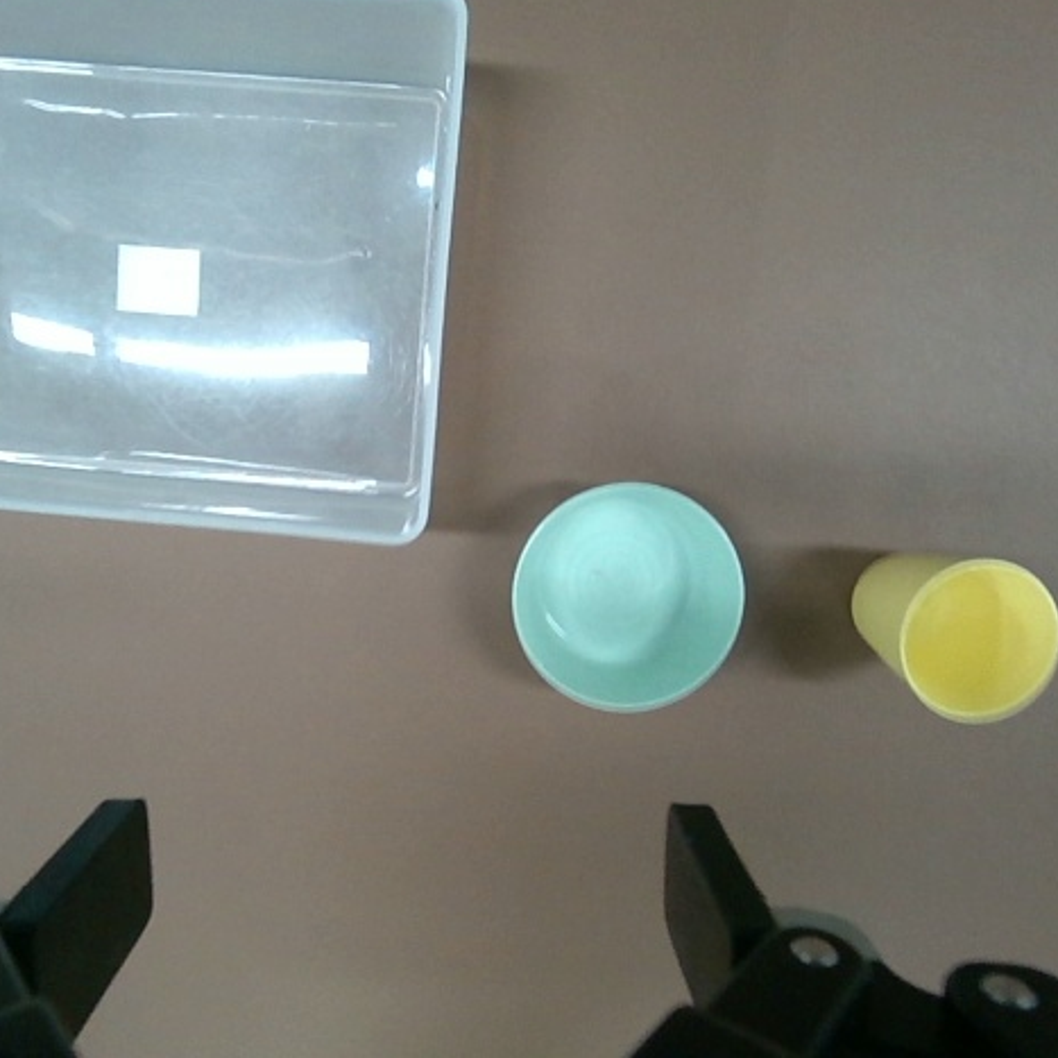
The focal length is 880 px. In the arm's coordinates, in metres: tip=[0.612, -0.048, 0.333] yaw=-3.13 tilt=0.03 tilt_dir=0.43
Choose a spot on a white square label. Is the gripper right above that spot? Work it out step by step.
White square label: at (155, 275)
Going straight down, the gripper lands at: (462, 573)
Offset right in the picture ≈ -0.166 m
Offset up in the picture ≈ 0.170 m
Picture right, in the arm's axes = (cos(yaw), sin(yaw)) = (cos(-3.13), sin(-3.13)) = (-1.000, -0.012)
Picture up, in the arm's axes = (-sin(yaw), cos(yaw)) = (0.012, -1.000)
Move = offset right · picture right + offset up · picture up = -0.166 · (-1.000, -0.012) + 0.170 · (0.012, -1.000) = (0.168, -0.168) m
Goal = tip + move = (0.612, -0.048) + (0.168, -0.168) = (0.780, -0.216) m
Distance to move = √(0.168² + (-0.168)²) = 0.238 m
Lined up (within 0.02 m)? 0.238 ≥ 0.02, so no
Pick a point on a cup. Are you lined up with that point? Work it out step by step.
Cup: at (966, 628)
Going straight down, the gripper lands at: (462, 573)
Offset right in the picture ≈ 0.266 m
Offset up in the picture ≈ -0.027 m
Picture right, in the arm's axes = (cos(yaw), sin(yaw)) = (cos(-3.13), sin(-3.13)) = (-1.000, -0.012)
Picture up, in the arm's axes = (-sin(yaw), cos(yaw)) = (0.012, -1.000)
Move = offset right · picture right + offset up · picture up = 0.266 · (-1.000, -0.012) + (-0.027) · (0.012, -1.000) = (-0.266, 0.024) m
Goal = tip + move = (0.612, -0.048) + (-0.266, 0.024) = (0.346, -0.024) m
Distance to move = √((-0.266)² + 0.024²) = 0.267 m
Lined up (within 0.02 m)? 0.267 ≥ 0.02, so no
